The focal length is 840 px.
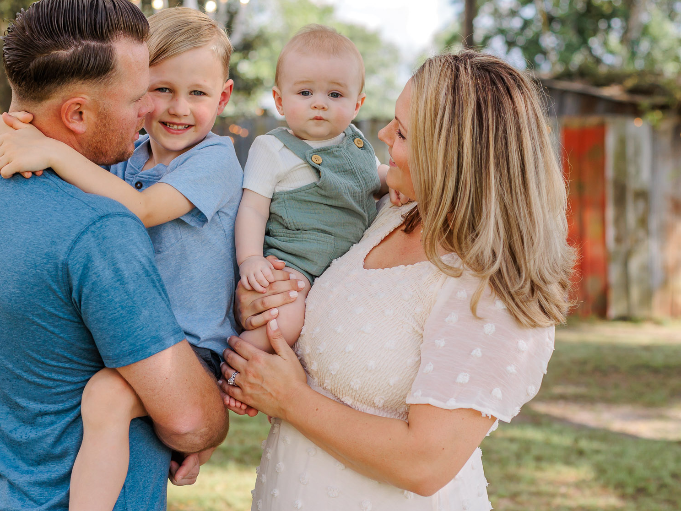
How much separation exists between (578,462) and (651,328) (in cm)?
610

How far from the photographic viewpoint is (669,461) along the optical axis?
18.2 feet

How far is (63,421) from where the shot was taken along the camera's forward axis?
1535 mm

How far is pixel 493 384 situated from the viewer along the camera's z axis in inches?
64.5

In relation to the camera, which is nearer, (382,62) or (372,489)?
(372,489)

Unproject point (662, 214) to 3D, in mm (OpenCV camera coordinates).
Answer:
(4477, -576, 11723)

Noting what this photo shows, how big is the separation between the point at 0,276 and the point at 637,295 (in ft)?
36.7

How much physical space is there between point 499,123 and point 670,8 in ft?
74.0

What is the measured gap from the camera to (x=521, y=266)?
1687 millimetres

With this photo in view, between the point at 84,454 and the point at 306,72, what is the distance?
3.93 feet

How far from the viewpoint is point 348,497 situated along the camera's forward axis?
5.87 ft

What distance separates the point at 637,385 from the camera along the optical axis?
7.68 m

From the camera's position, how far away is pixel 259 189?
7.00ft

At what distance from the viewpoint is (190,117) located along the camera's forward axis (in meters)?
2.06

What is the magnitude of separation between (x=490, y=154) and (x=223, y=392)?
784 mm

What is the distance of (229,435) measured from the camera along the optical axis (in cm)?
631

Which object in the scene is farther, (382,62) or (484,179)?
(382,62)

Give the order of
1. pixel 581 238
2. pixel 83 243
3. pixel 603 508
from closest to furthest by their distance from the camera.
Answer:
pixel 83 243 < pixel 603 508 < pixel 581 238

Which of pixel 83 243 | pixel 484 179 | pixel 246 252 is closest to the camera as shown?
pixel 83 243

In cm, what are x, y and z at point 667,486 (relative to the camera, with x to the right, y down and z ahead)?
(200, 141, 513)

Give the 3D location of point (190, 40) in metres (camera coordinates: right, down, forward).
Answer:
(-0.37, -0.52, 2.04)

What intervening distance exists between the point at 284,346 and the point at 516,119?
698mm

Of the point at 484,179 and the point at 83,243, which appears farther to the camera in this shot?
the point at 484,179
